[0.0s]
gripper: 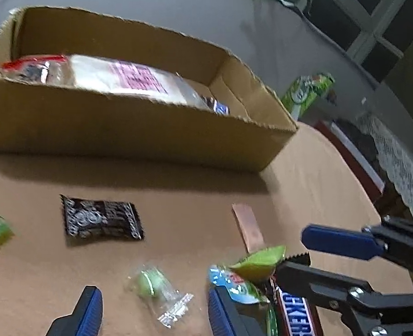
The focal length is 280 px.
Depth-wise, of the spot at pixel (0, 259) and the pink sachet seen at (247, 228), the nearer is the spot at pixel (0, 259).
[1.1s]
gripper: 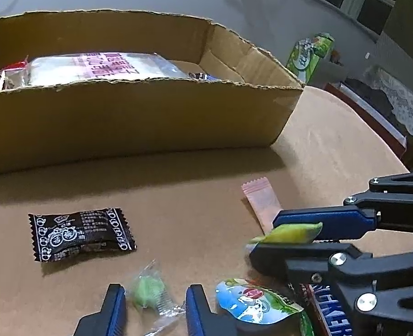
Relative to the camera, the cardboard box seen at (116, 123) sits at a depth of 15.1 centimetres.
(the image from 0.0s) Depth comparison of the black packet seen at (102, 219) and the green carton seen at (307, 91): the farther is the green carton.
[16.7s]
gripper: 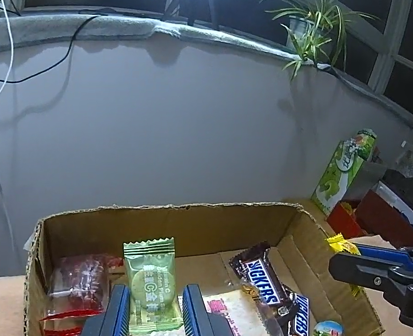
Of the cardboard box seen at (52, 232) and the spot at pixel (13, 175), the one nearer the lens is the cardboard box seen at (52, 232).
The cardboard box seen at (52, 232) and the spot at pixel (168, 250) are 10.9 centimetres apart.
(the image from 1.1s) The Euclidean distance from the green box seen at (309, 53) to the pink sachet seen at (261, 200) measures 81.0 centimetres.
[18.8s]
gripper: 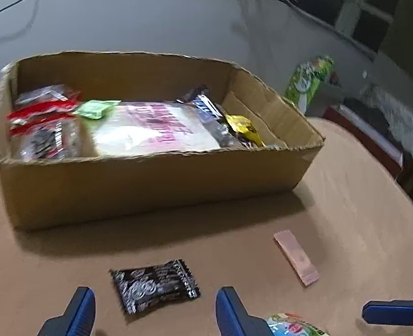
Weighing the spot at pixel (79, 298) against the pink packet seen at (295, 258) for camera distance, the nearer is the spot at pixel (79, 298).
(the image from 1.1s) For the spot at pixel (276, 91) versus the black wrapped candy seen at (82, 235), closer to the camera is the black wrapped candy seen at (82, 235).
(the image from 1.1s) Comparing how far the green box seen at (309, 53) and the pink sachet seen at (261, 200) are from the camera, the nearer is the pink sachet.
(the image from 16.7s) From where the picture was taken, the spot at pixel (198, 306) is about 9.5 centimetres away.
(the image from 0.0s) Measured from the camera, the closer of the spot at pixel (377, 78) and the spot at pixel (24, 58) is the spot at pixel (24, 58).
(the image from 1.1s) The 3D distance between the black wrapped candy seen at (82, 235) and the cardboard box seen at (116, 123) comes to 6.6 centimetres.
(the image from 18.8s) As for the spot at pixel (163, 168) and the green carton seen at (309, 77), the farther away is the green carton seen at (309, 77).
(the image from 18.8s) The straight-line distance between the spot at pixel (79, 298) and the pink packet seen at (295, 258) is 16.5 centimetres.
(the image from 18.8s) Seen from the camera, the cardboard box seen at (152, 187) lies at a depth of 16.8 centimetres.
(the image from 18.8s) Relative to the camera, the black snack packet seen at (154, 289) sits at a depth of 14.3 centimetres.
